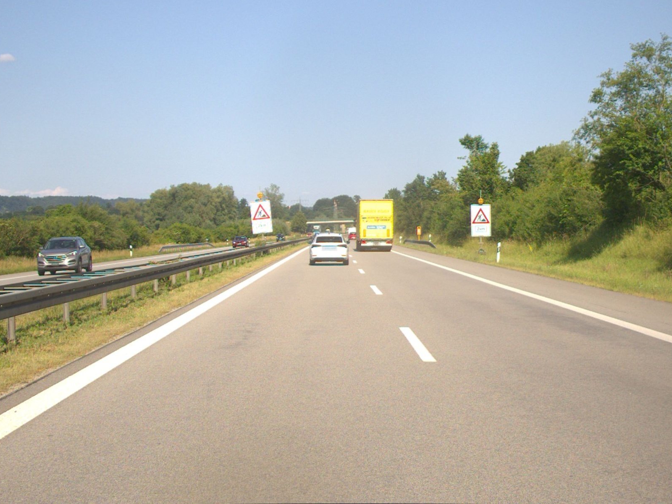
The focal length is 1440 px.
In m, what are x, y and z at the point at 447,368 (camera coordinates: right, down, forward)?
(1.22, 1.27, 15.77)

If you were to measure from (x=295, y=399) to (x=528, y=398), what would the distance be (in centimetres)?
212

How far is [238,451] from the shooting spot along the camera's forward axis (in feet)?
32.4

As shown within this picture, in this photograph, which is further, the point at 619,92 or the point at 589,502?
the point at 619,92

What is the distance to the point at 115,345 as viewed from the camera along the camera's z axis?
62.1ft

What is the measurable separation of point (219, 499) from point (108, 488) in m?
0.73

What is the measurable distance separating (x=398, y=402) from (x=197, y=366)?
12.5ft

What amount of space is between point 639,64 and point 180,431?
158ft

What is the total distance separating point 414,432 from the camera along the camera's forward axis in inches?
428

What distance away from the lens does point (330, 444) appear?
10086 mm

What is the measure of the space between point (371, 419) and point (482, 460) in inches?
88.1

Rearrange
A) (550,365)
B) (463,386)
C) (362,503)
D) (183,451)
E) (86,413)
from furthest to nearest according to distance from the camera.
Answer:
(550,365)
(463,386)
(86,413)
(183,451)
(362,503)

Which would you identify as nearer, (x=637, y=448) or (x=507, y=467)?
(x=507, y=467)

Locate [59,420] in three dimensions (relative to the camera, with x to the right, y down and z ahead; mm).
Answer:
(-2179, 1318, 11363)

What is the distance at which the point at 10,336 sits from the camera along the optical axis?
65.1ft

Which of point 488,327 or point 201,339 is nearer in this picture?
point 201,339

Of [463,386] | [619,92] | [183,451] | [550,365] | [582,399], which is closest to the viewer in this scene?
[183,451]

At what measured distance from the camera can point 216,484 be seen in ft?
28.5

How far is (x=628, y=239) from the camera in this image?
198 ft

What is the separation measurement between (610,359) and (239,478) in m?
8.96

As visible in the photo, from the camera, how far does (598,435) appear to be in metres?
10.7

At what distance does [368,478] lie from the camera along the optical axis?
886 centimetres

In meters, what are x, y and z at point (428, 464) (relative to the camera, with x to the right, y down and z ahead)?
(0.61, 1.39, 9.44)
